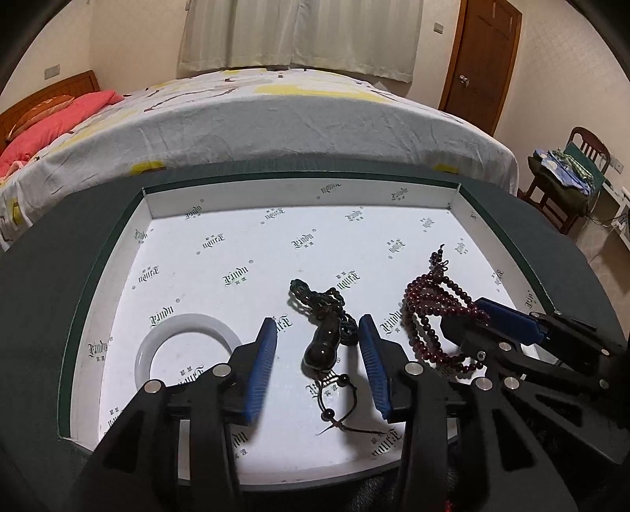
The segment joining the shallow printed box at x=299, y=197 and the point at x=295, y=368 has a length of 14.7 centimeters.
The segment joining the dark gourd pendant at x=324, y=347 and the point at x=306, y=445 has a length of 5.2 centimeters.
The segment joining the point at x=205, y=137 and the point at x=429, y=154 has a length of 39.9 centimeters.
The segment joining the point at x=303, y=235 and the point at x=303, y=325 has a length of 7.8 centimeters.
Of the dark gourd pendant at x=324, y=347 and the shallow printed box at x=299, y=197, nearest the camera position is the dark gourd pendant.
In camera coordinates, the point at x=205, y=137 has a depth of 31.9 centimeters.
